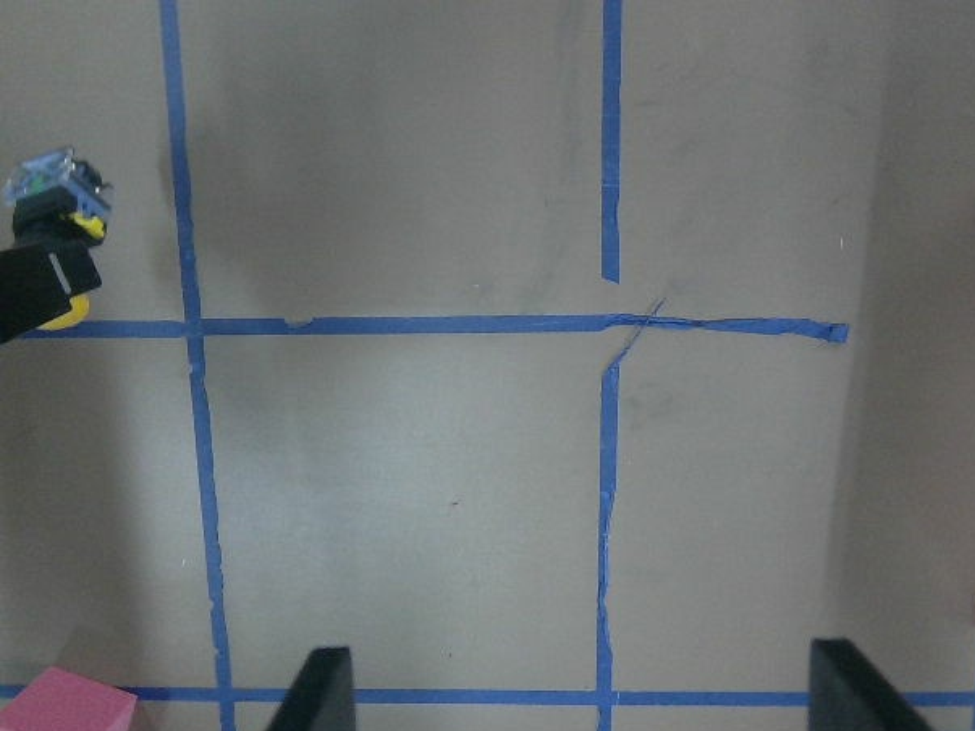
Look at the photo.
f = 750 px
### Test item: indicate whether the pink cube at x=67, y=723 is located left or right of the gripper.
left

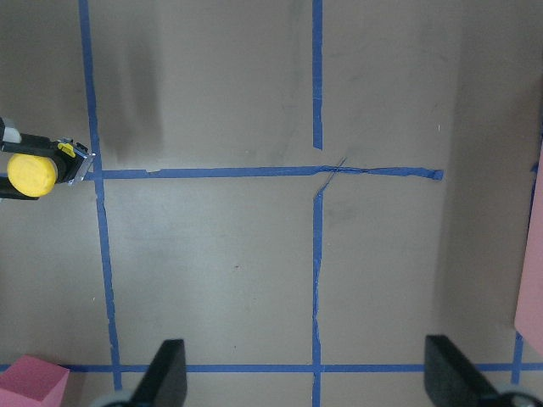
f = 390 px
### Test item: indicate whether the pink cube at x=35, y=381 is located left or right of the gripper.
left

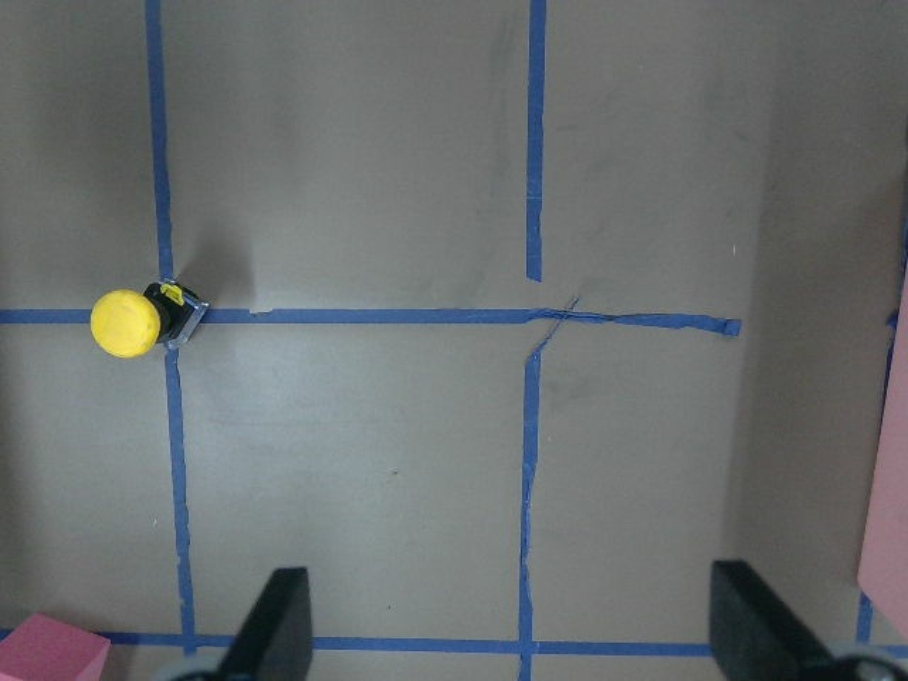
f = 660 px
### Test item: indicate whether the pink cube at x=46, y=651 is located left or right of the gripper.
left

